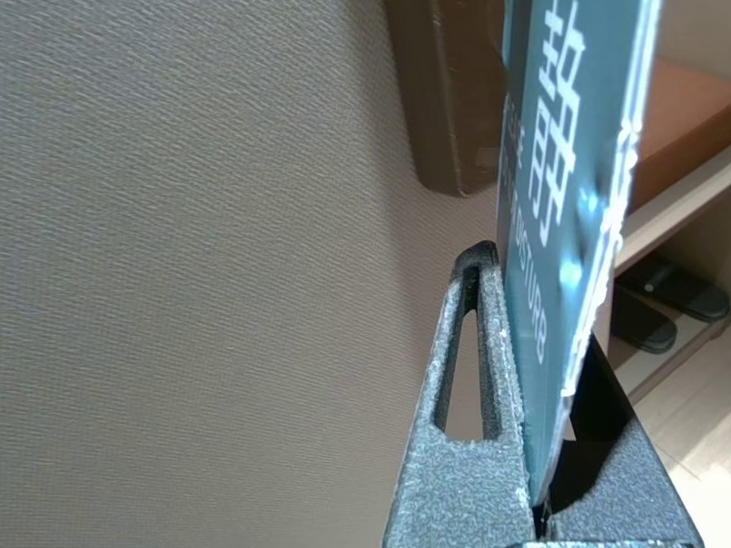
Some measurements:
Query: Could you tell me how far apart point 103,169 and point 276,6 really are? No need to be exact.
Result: 0.06 m
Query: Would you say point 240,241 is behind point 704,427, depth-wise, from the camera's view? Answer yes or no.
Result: no
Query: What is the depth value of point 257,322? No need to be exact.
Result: 0.19 m
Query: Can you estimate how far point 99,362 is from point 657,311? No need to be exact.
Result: 1.07 m
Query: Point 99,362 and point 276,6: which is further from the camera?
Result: point 99,362
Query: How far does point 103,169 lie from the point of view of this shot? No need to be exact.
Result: 0.15 m
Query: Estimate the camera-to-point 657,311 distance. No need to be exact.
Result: 1.05 m
